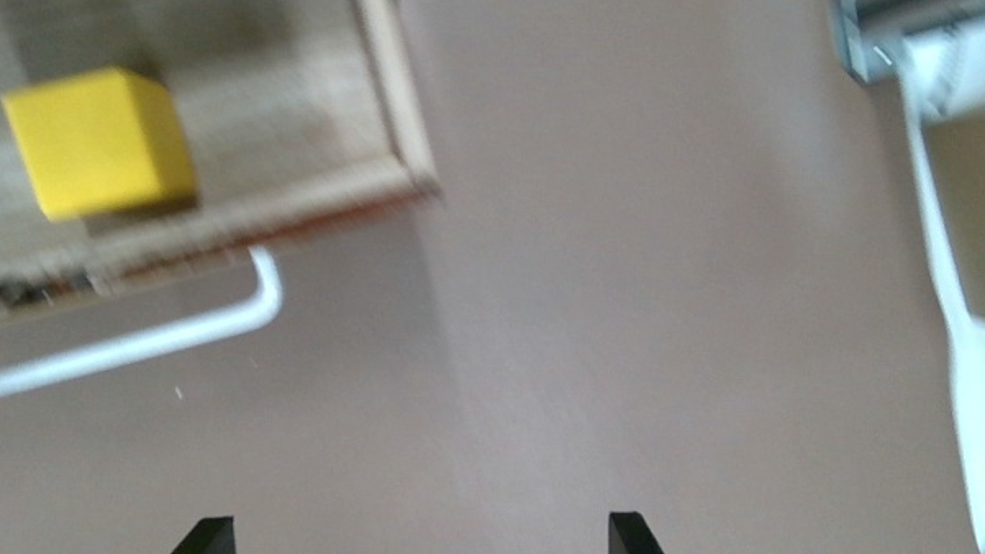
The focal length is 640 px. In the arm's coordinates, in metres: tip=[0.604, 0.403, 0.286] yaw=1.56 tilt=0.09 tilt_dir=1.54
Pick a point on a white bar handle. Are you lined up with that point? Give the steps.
White bar handle: pixel (240, 317)
Where the gripper would land: (410, 332)
Offset right in the image ≈ -0.078 m
Offset up in the image ≈ 0.035 m
Image right, in the arm's axes = (cos(yaw), sin(yaw)) = (cos(1.56), sin(1.56)) = (0.011, 1.000)
Image up, in the arm's axes = (-sin(yaw), cos(yaw)) = (-1.000, 0.011)
Move = offset right × image right + offset up × image up = -0.078 × (0.011, 1.000) + 0.035 × (-1.000, 0.011) = (-0.036, -0.078) m
New position = tip + move = (0.604, 0.403) + (-0.036, -0.078) = (0.568, 0.325) m
Distance to move = √((-0.036)² + (-0.078)²) = 0.086 m
Lined up (within 0.02 m)? 0.086 ≥ 0.02, so no
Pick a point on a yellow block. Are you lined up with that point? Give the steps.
Yellow block: pixel (102, 143)
Where the gripper would land: (410, 332)
Offset right in the image ≈ -0.094 m
Offset up in the image ≈ 0.103 m
Image right, in the arm's axes = (cos(yaw), sin(yaw)) = (cos(1.56), sin(1.56)) = (0.011, 1.000)
Image up, in the arm's axes = (-sin(yaw), cos(yaw)) = (-1.000, 0.011)
Move = offset right × image right + offset up × image up = -0.094 × (0.011, 1.000) + 0.103 × (-1.000, 0.011) = (-0.104, -0.093) m
New position = tip + move = (0.604, 0.403) + (-0.104, -0.093) = (0.500, 0.310) m
Distance to move = √((-0.104)² + (-0.093)²) = 0.140 m
Lined up (within 0.02 m)? 0.140 ≥ 0.02, so no
